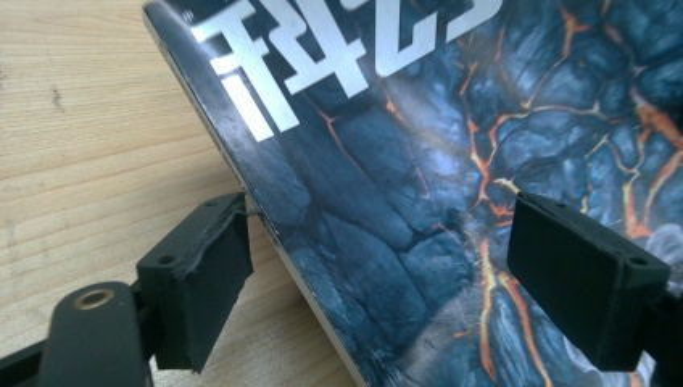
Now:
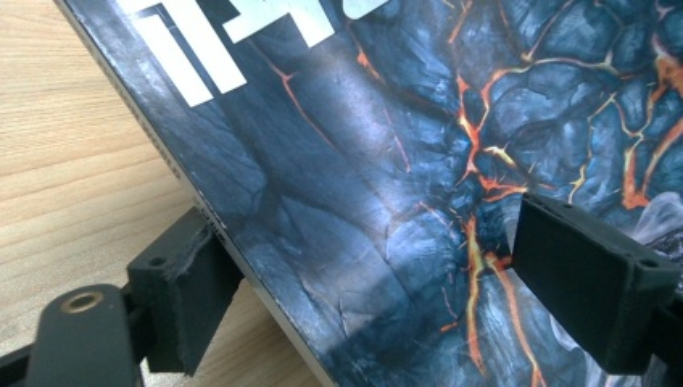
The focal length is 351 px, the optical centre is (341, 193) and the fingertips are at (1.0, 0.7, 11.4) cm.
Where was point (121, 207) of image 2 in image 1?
[187, 190]
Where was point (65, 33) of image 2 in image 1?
[138, 31]
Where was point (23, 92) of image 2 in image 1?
[104, 86]
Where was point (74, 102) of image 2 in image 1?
[147, 95]
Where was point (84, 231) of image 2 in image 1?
[156, 211]
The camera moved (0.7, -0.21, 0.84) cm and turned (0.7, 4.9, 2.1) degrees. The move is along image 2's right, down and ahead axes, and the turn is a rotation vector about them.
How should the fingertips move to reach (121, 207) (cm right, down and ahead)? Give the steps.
Same point in image 1: (187, 190)
Lens distortion: small
Without the rotation = (187, 190) rotated by (-0.7, -4.9, -2.1) degrees = (150, 201)
Parallax in x = 150 - 121 = 29 px
Pixels from centre = 150 - 341 = -191 px
Depth = (focal length * move right - pixels from centre * move ahead) / parallax = (351 * 0.7 - (-191) * 0.84) / 29 = (245.7 - (-160.44)) / 29 = 406.14 / 29 = 14.0 cm
Right of the camera = (x - centre x) * depth / focal length = (121 - 341) * 14.0 / 351 = -8.8 cm
Down from the camera = (y - centre y) * depth / focal length = (207 - 193) * 14.0 / 351 = 0.6 cm
From the fingertips = (right, down, depth) - fingertips = (-8.8, 0.6, 14.0) - (1.0, 0.7, 11.4) = (-9.8, -0.1, 2.6) cm
Between the fingers? no
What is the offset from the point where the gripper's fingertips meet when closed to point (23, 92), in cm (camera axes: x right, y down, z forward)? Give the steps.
Same point in image 1: (104, 86)
Lens distortion: small
Without the rotation = (104, 86) rotated by (-0.7, -4.9, -2.1) degrees = (54, 94)
Parallax in x = 54 - 23 = 31 px
Pixels from centre = 54 - 341 = -287 px
Depth = (focal length * move right - pixels from centre * move ahead) / parallax = (351 * 0.7 - (-287) * 0.84) / 31 = (245.7 - (-241.08)) / 31 = 486.78 / 31 = 15.7 cm
Right of the camera: about -14.4 cm
Down from the camera: about -4.6 cm
From the fingertips = (right, down, depth) - fingertips = (-14.4, -4.6, 15.7) - (1.0, 0.7, 11.4) = (-15.4, -5.3, 4.3) cm
Between the fingers? no
